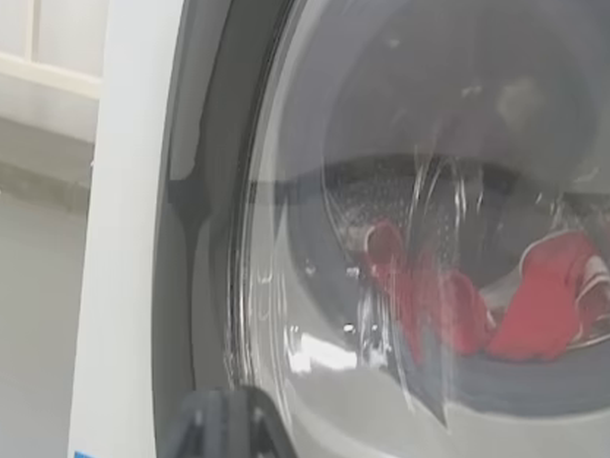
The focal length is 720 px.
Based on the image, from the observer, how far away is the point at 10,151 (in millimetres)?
1277

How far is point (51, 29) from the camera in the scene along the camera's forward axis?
4.081ft

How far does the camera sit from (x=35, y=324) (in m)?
1.010

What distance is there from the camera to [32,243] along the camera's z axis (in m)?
1.199

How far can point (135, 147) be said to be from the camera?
19.76 inches

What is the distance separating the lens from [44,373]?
2.990 ft

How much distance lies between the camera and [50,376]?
0.908 m
